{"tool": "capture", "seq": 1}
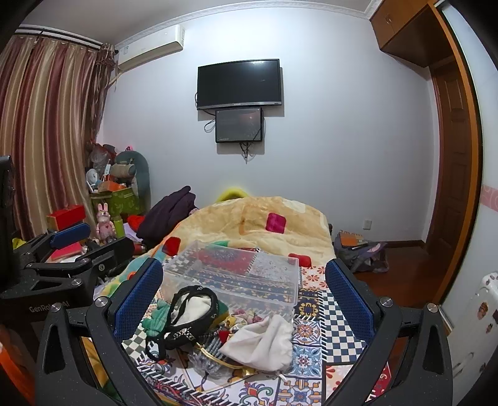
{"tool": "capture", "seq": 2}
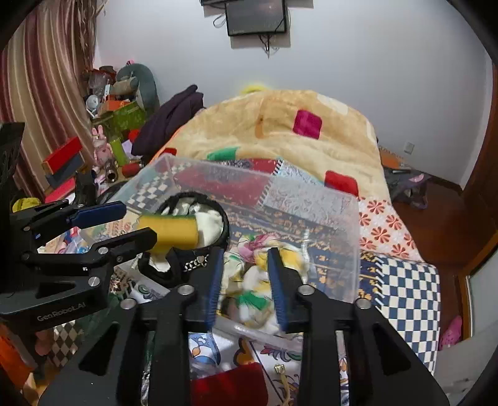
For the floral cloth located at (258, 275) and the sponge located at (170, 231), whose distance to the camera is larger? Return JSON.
{"answer": "sponge"}
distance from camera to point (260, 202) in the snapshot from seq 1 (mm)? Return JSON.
{"answer_mm": 912}
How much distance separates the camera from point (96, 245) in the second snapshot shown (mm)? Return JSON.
{"answer_mm": 97}
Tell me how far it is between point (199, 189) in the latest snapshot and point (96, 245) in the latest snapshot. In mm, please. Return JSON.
{"answer_mm": 182}
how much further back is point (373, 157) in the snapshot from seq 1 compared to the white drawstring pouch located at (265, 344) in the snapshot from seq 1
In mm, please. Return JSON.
{"answer_mm": 1181}
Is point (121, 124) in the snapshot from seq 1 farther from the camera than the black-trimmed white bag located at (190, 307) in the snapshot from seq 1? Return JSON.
{"answer": true}
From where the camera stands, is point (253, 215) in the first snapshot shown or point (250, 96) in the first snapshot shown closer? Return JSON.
{"answer": "point (253, 215) in the first snapshot shown"}
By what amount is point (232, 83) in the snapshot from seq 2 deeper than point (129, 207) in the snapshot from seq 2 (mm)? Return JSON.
{"answer_mm": 1031}
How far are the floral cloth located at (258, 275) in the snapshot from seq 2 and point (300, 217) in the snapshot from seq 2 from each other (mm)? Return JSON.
{"answer_mm": 109}
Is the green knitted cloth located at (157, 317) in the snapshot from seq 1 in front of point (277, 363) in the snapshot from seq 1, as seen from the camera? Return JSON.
{"answer": false}
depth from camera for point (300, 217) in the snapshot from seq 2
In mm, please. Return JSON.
{"answer_mm": 232}
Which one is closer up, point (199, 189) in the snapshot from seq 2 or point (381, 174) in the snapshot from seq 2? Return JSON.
{"answer": "point (199, 189) in the snapshot from seq 2"}
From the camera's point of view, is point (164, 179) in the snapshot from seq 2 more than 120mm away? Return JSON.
{"answer": true}
